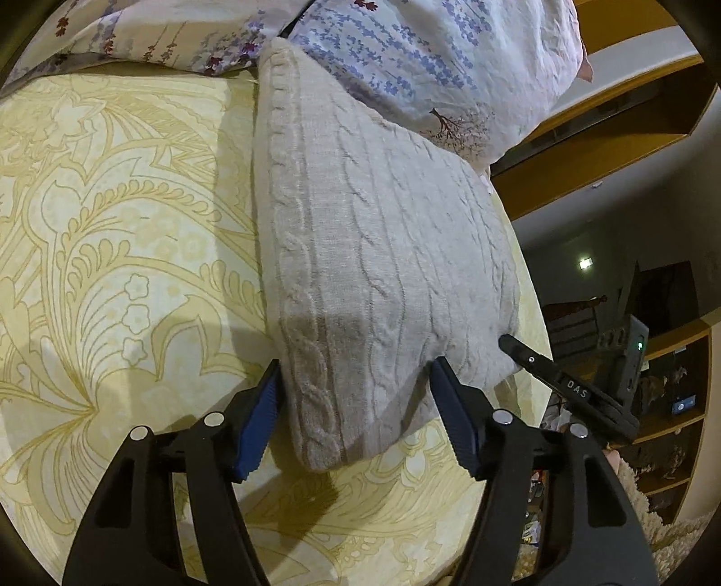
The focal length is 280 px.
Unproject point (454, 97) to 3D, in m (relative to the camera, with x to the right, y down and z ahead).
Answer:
(0.096, -0.197, 0.219)

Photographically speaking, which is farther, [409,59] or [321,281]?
[409,59]

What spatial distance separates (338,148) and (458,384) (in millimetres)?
116

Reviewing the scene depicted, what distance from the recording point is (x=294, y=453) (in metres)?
0.110

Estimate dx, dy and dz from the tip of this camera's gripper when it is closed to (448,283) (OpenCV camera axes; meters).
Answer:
(0.046, -0.039, 0.009)

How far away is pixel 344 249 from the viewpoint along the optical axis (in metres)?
0.109

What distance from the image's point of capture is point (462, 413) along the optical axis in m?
0.080

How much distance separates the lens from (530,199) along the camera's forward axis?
53.68 inches

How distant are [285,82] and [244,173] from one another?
2.36 inches

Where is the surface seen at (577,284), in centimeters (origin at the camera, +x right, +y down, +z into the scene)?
(326.2, -12.9, 325.4)

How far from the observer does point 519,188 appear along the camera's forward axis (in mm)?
1383

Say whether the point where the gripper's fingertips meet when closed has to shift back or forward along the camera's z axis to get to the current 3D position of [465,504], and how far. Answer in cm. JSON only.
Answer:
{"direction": "forward", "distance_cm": 4.6}

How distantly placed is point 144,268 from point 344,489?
141 mm

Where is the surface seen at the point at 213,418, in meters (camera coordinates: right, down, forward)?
(-0.045, 0.039, 0.071)

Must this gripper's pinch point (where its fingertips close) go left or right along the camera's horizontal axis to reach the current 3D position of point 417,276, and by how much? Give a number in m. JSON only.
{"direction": "right", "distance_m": 0.026}

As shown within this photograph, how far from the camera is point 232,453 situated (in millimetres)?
64

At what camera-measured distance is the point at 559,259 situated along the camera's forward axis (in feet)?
11.116

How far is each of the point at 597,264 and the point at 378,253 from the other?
450.8 centimetres

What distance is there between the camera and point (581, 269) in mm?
3162

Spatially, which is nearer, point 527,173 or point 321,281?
point 321,281

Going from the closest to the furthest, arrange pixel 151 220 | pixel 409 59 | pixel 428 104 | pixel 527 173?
1. pixel 151 220
2. pixel 409 59
3. pixel 428 104
4. pixel 527 173

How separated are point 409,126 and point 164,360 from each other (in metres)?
0.291

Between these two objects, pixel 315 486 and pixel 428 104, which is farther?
pixel 428 104

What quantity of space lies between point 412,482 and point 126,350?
174 mm

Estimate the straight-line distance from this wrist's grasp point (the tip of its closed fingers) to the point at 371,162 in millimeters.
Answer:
102

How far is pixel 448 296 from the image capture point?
136mm

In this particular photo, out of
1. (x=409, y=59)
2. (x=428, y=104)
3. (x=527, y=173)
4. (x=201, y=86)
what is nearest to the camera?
(x=201, y=86)
